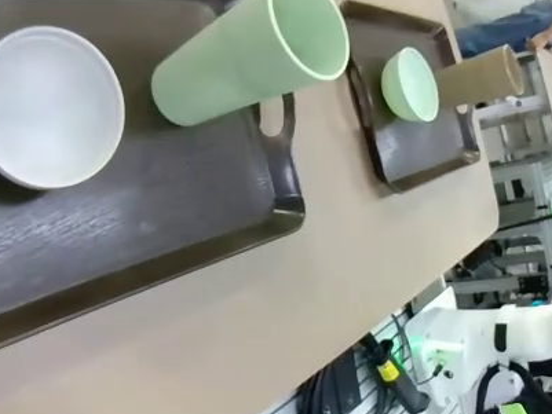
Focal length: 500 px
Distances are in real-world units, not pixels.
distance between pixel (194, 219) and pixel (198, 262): 4 cm
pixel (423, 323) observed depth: 100 cm
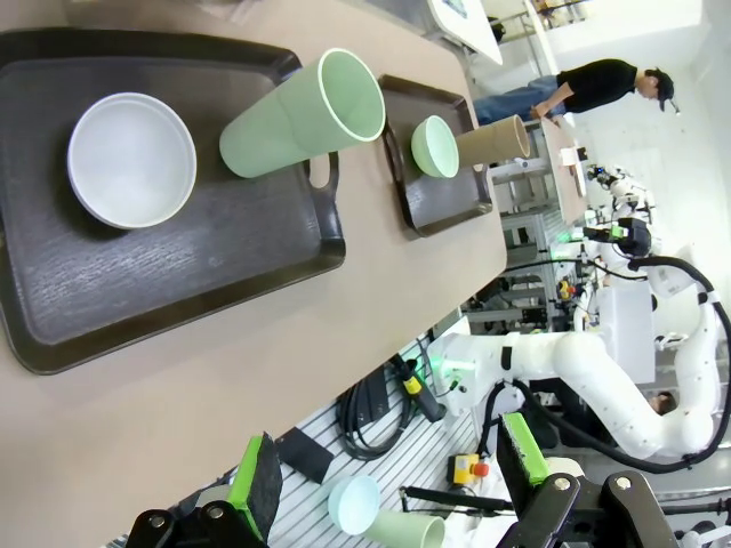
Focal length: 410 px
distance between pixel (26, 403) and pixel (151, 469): 14 cm
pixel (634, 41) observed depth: 299 cm
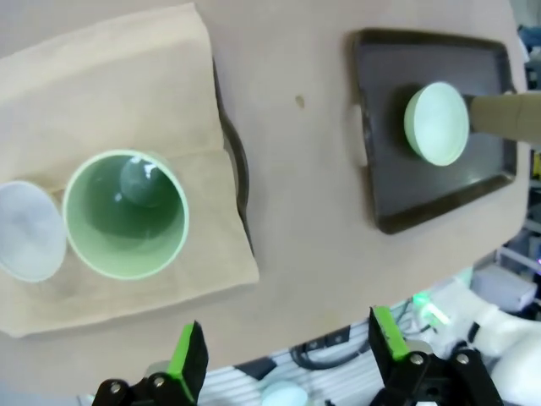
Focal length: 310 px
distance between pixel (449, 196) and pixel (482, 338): 37 cm
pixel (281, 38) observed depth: 35 cm
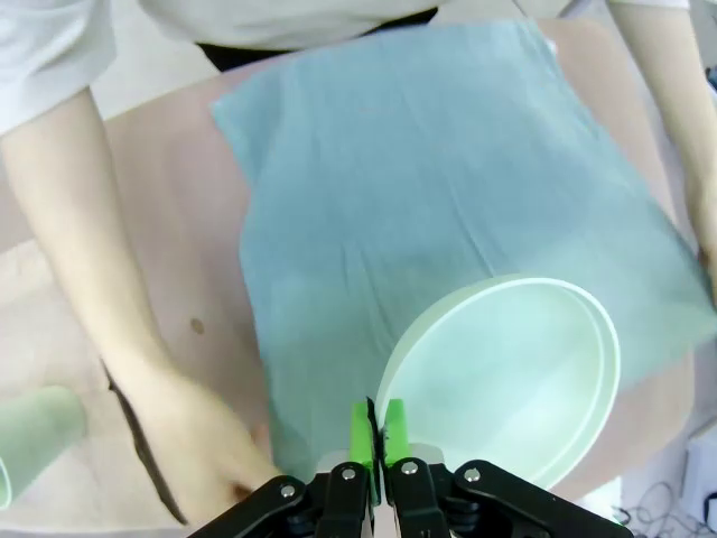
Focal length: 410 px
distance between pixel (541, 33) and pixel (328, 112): 32 cm
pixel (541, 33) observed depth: 43 cm
